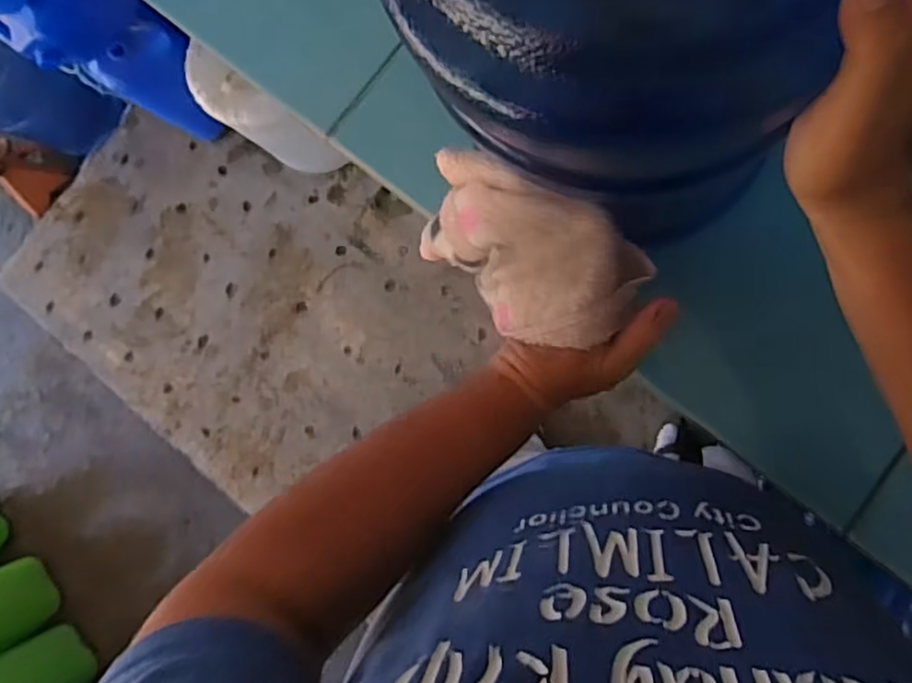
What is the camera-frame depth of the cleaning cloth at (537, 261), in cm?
47.3
